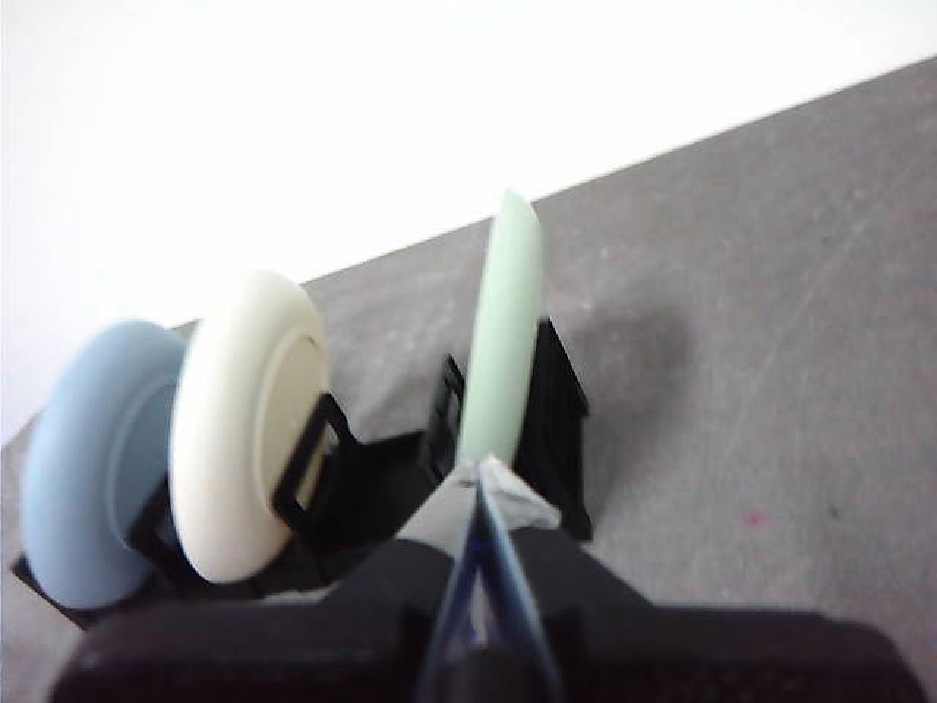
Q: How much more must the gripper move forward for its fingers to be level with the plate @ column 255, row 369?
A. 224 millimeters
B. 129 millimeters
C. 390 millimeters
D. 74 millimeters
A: A
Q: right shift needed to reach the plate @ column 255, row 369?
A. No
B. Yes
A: A
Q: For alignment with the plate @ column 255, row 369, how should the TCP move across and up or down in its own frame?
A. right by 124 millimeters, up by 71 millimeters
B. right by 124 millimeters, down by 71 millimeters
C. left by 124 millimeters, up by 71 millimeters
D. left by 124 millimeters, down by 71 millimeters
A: D
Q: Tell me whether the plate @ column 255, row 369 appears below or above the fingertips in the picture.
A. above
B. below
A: A
